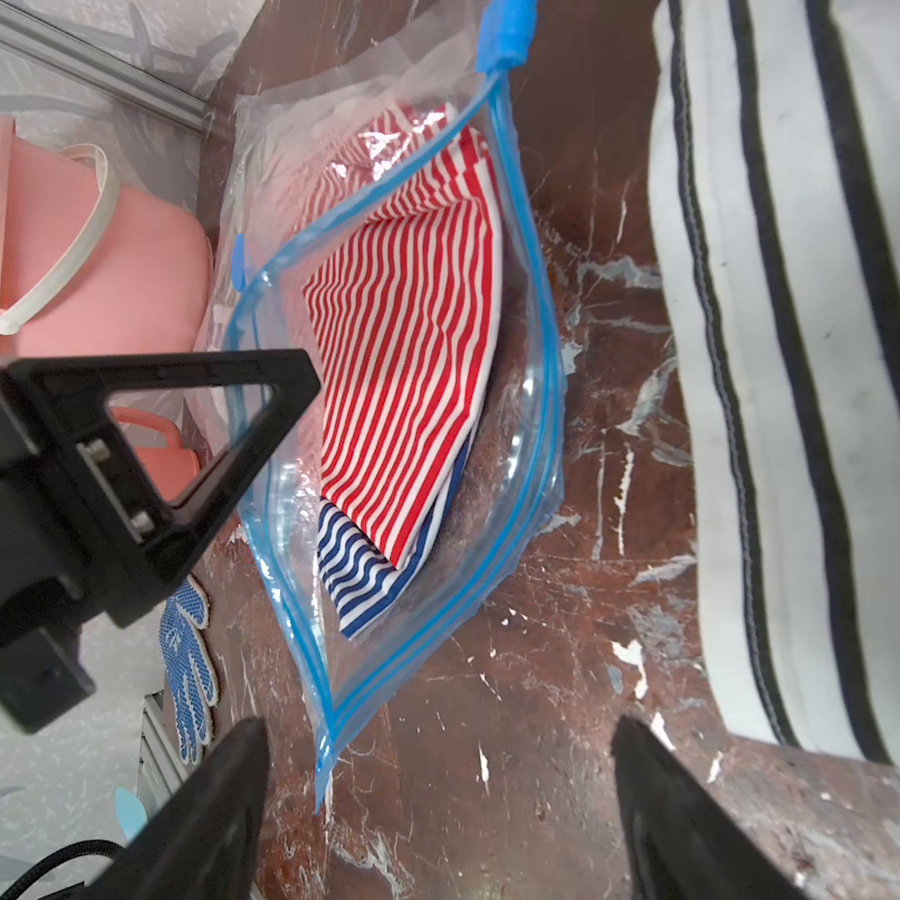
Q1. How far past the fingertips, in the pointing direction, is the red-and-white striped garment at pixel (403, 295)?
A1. about 194 mm

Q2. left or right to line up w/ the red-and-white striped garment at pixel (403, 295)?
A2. left

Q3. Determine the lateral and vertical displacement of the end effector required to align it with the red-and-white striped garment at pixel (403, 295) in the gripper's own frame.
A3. 17 mm left, then 41 mm up

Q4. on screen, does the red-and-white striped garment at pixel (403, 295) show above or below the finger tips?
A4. above

